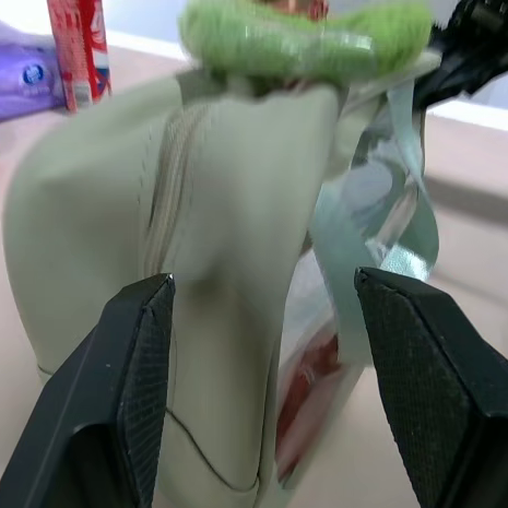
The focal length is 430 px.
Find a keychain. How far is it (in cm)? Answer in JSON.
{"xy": [304, 38], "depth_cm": 13.5}
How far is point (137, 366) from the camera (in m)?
0.069
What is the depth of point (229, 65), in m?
0.146
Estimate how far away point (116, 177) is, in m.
0.114
